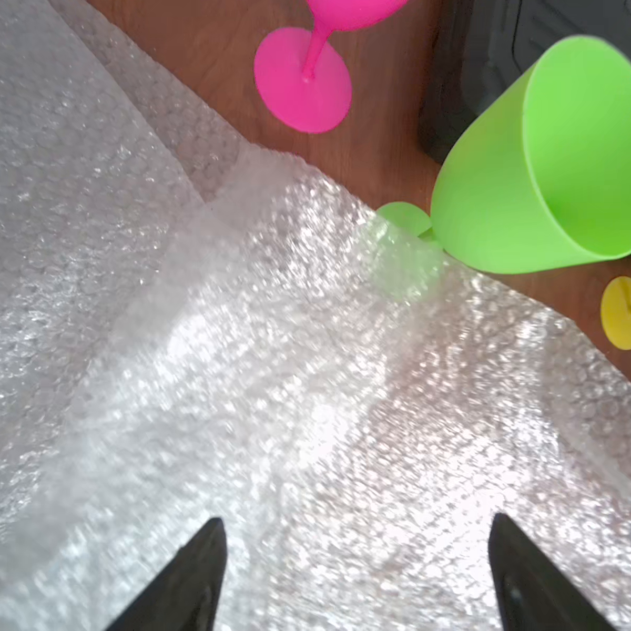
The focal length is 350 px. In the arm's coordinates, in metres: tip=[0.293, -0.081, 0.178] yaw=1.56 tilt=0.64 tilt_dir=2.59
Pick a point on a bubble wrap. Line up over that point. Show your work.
Bubble wrap: at (321, 338)
Going straight down, the gripper lands at: (283, 420)
Offset right in the picture: about 0.024 m
Offset up in the picture: about 0.050 m
Picture right, in the arm's axes = (cos(yaw), sin(yaw)) = (cos(1.56), sin(1.56)) = (0.011, 1.000)
Picture up, in the arm's axes = (-sin(yaw), cos(yaw)) = (-1.000, 0.011)
Move = offset right * picture right + offset up * picture up = 0.024 * (0.011, 1.000) + 0.050 * (-1.000, 0.011) = (-0.050, 0.025) m
Target = tip + move = (0.293, -0.081) + (-0.050, 0.025) = (0.243, -0.056) m
Distance to move = sqrt((-0.050)^2 + 0.025^2) = 0.056 m
Lined up before moving (within 0.02 m)? 0.056 >= 0.02, so no
